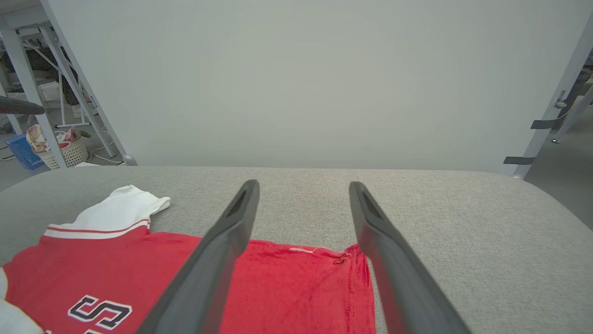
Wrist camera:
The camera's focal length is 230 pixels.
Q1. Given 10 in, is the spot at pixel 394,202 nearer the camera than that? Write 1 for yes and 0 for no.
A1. 0

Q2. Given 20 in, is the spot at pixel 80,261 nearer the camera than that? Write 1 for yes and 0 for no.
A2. 1

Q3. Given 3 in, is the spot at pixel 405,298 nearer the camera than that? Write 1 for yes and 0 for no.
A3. 1

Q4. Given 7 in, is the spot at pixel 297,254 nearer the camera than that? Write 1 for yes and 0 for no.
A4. 0

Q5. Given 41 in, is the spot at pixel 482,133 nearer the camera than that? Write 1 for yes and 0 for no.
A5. 1

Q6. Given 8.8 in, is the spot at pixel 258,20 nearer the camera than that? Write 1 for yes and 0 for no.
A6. 0

